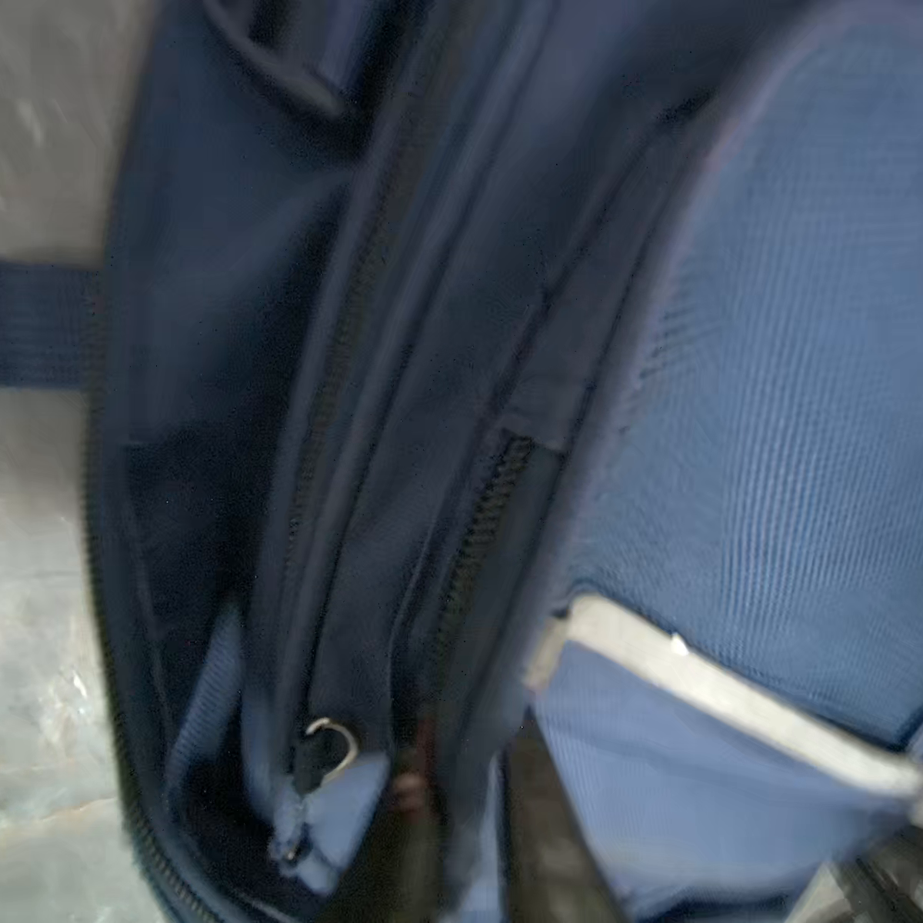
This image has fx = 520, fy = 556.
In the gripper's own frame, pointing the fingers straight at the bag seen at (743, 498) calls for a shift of 5.4 cm right and 3.3 cm up.
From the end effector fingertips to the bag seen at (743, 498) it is 6.8 cm.
